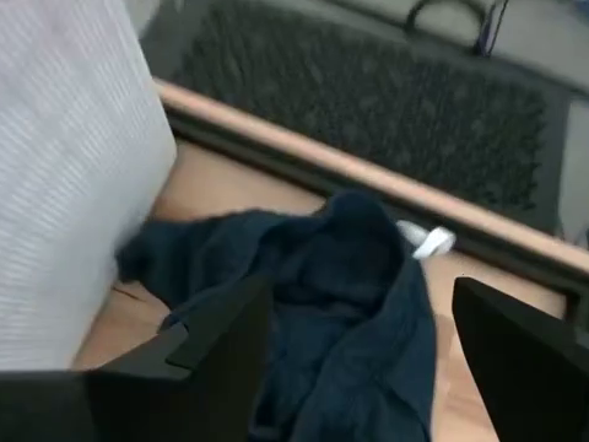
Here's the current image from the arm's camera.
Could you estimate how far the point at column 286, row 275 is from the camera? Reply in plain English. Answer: The estimated depth of the point at column 286, row 275 from the camera is 0.282 m.
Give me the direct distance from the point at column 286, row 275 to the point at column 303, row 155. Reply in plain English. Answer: Straight-line distance, the point at column 286, row 275 to the point at column 303, row 155: 0.107 m.
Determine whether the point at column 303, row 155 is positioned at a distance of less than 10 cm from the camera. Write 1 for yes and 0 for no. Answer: 0
